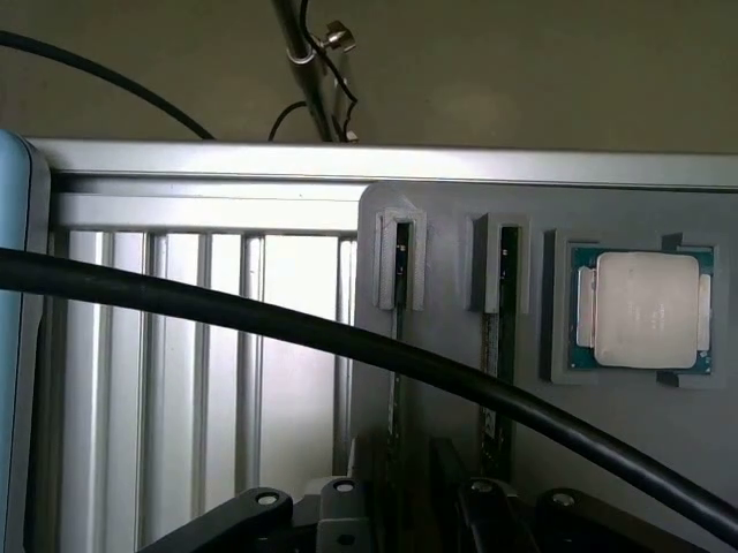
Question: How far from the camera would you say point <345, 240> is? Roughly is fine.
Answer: About 190 mm.

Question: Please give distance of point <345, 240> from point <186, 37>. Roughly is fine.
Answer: About 1133 mm.

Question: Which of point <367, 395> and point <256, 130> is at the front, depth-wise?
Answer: Point <367, 395>.

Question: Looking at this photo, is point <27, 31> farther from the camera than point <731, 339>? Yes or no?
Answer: Yes.

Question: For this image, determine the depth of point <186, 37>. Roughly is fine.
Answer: About 1073 mm.

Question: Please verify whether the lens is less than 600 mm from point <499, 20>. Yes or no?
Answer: No.

